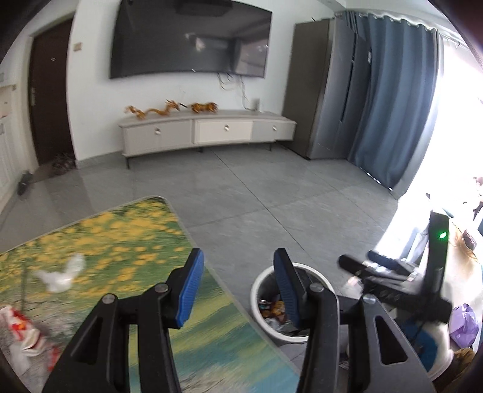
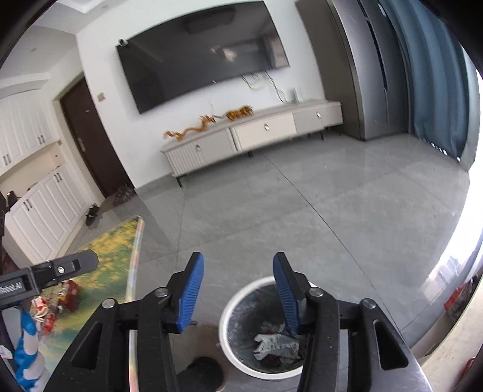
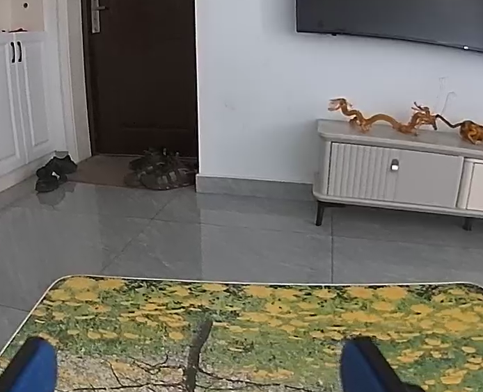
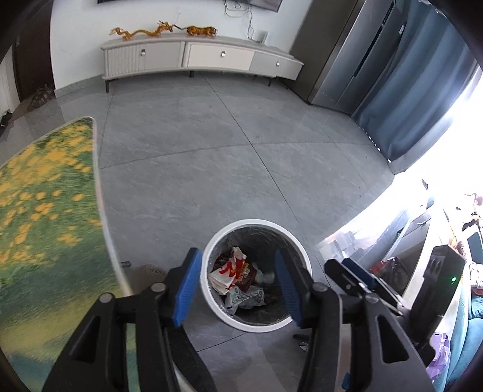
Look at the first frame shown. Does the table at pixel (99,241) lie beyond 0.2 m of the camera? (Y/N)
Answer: Y
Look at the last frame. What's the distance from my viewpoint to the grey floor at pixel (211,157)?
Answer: 0.85 m.
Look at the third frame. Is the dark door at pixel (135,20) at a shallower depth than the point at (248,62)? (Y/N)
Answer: N
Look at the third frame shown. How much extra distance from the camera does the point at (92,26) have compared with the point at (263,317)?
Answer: The point at (92,26) is 2.18 m farther back.
